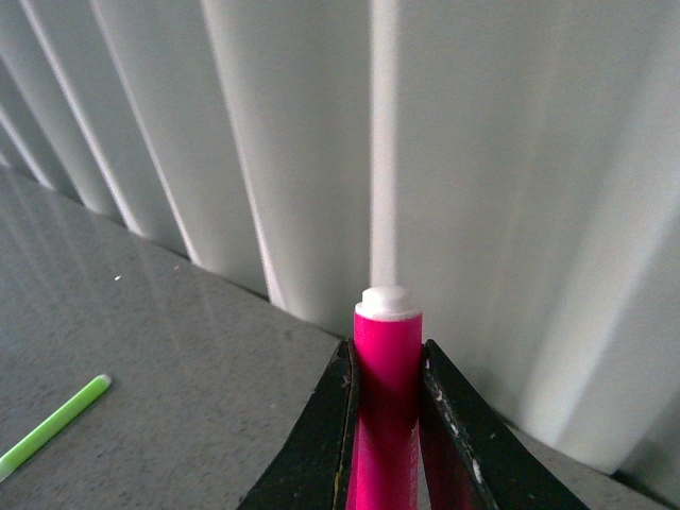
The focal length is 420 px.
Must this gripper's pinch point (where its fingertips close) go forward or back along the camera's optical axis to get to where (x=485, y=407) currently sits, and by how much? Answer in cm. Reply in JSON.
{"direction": "back", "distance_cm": 2.6}

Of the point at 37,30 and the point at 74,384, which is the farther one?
the point at 37,30

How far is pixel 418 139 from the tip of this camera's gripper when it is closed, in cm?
18.7

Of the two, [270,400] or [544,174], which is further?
[270,400]

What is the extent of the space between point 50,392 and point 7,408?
37 millimetres

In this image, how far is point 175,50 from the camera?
376mm

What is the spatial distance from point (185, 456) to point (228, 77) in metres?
0.314

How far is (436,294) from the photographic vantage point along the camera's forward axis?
357 millimetres

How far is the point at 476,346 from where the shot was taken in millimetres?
412

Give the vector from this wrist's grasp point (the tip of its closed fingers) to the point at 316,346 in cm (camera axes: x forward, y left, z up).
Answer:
(35.3, 3.4, -7.0)

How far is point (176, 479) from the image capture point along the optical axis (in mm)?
345

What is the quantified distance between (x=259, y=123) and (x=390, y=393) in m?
0.299

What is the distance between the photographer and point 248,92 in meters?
0.327

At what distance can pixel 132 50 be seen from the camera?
0.389 meters

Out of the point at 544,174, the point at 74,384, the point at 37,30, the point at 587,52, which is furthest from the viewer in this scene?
the point at 37,30

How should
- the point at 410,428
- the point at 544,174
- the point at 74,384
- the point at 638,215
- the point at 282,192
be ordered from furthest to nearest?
the point at 74,384 > the point at 282,192 > the point at 544,174 > the point at 638,215 > the point at 410,428

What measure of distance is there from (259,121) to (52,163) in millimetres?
574

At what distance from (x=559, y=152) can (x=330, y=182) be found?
188 mm

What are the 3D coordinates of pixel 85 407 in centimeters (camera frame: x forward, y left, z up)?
(40.0, 24.3, -14.1)

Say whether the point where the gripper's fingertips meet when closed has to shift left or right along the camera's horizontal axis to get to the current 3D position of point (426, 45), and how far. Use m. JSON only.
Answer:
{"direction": "right", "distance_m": 0.038}

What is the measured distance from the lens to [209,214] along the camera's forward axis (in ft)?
1.621

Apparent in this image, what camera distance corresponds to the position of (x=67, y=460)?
363 millimetres

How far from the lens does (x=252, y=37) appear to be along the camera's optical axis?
299 millimetres

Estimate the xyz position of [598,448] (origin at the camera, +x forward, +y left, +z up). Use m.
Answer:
(0.336, -0.207, -0.152)

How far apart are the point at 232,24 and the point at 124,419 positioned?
35.1 centimetres

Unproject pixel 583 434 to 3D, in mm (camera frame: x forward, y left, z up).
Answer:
(327, -190, -136)

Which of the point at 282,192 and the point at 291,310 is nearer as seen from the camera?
the point at 282,192
